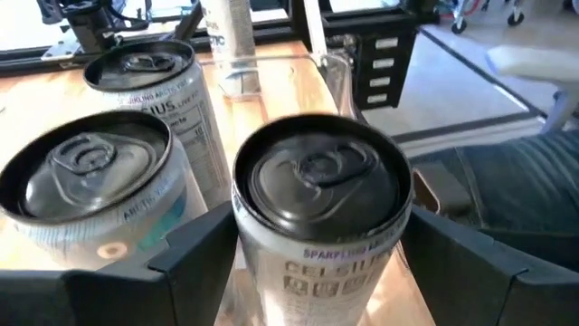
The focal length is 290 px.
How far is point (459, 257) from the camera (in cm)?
7.3
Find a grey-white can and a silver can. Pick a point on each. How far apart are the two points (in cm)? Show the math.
Grey-white can: pixel (99, 180), depth ≈ 8.8 cm
Silver can: pixel (322, 179), depth ≈ 8.6 cm
Difference across the image ≈ 6.7 cm
Depth difference = 8.8 - 8.6 = 0.2 cm
Distance = sqrt(difference across the image^2 + depth difference^2) = sqrt(6.7^2 + 0.2^2) = 6.7 cm
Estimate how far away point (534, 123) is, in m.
1.786
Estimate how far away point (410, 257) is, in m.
0.096
